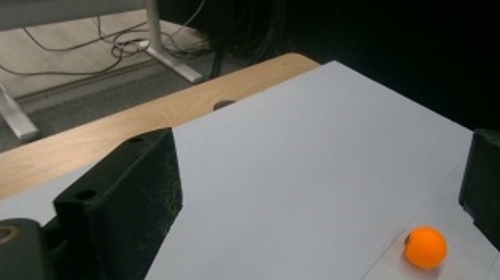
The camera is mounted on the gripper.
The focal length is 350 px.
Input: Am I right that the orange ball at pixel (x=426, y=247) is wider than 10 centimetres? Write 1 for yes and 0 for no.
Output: 0
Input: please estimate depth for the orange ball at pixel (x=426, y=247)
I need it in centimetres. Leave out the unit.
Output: 32.5
